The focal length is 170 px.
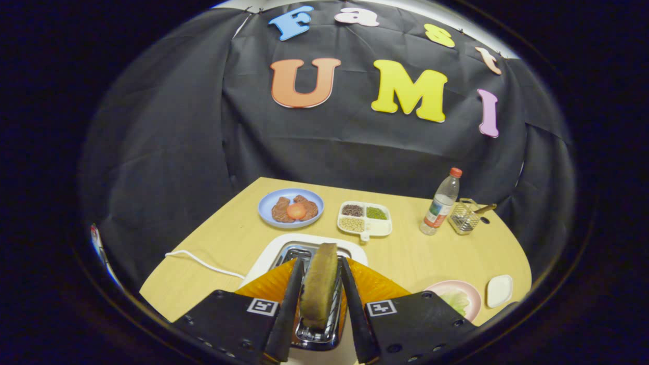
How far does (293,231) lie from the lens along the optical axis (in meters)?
0.41

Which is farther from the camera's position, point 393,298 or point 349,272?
point 349,272

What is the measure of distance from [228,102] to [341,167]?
676mm

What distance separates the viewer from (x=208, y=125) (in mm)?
595

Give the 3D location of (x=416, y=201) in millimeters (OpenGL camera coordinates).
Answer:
(373, -87, -601)

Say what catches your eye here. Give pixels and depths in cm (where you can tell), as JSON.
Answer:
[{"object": "white toaster", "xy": [283, 246], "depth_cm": 17.8}, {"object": "small white dish", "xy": [500, 291]}, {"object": "wire basket", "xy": [464, 217]}, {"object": "blue plate", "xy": [267, 204], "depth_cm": 49.7}, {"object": "white cable", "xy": [200, 261]}, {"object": "pink plate", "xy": [463, 295]}]

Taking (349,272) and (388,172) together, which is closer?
(349,272)

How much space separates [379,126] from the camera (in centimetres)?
64.5

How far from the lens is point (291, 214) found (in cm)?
44.9

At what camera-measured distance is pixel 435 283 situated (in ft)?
0.80

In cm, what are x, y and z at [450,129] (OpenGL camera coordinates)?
(58.9, 29.3, -57.8)

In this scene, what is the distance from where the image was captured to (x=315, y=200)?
0.53 metres

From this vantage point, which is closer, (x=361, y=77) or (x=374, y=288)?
(x=374, y=288)

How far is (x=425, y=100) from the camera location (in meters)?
0.56

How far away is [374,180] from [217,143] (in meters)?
0.78

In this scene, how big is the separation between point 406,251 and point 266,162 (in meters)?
0.71

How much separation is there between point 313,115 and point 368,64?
38.3cm

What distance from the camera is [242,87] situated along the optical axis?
599 mm
